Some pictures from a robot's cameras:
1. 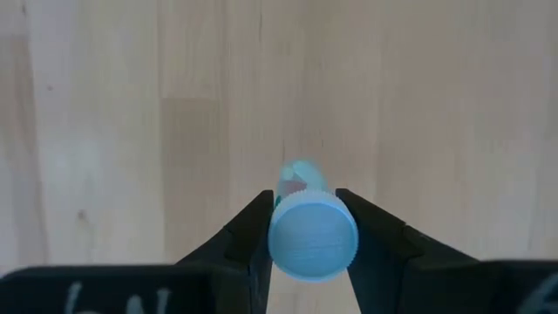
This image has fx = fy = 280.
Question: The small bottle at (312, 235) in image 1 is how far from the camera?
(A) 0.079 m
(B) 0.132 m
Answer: A

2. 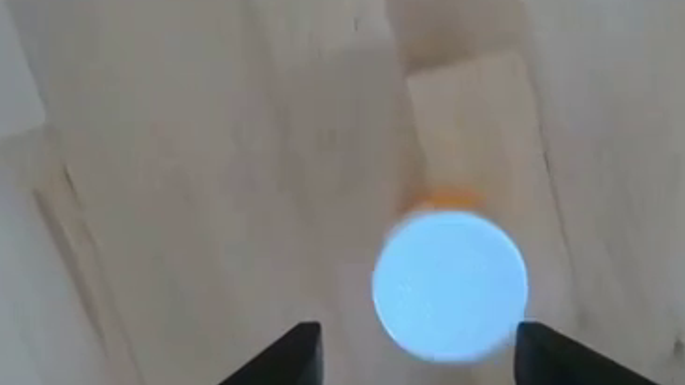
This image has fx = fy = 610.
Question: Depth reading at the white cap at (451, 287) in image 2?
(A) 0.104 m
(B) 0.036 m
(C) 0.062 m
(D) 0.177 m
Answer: D

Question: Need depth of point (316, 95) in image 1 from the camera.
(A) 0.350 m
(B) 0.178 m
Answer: B

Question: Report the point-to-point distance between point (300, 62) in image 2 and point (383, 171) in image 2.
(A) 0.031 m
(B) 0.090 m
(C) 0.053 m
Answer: C

